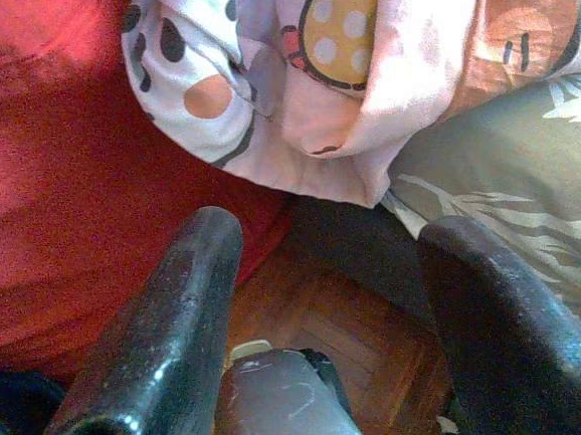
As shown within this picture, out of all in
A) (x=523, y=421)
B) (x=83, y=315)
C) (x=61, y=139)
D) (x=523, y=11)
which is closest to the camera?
(x=523, y=421)

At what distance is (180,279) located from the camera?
68mm

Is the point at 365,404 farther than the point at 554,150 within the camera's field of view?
Yes

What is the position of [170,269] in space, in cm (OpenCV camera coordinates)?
(-2.1, 0.9, 7.0)

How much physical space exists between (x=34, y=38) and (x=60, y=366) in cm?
29.7

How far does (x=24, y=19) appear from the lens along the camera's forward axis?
0.171 meters

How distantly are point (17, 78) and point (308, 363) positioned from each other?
223 mm

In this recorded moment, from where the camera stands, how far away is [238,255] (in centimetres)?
9.5

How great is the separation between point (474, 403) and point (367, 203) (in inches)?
9.94

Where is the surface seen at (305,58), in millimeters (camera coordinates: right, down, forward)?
(8, -93, 234)

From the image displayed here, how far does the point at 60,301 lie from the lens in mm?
316

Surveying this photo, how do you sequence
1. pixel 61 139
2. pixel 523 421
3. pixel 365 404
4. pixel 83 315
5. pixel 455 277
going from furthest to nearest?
pixel 365 404, pixel 83 315, pixel 61 139, pixel 455 277, pixel 523 421

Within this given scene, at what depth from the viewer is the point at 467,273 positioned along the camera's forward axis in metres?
0.077

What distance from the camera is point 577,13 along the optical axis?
0.656 feet

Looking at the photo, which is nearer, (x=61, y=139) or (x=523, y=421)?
(x=523, y=421)

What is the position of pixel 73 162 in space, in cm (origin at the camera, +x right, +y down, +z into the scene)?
(-13.5, -3.4, 25.2)

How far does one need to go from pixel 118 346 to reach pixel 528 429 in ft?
0.205

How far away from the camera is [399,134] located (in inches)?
8.48

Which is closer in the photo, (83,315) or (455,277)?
(455,277)

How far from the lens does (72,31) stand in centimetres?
19.6

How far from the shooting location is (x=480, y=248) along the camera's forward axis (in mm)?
77

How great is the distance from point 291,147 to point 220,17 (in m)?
0.089

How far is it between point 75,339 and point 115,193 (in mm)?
149
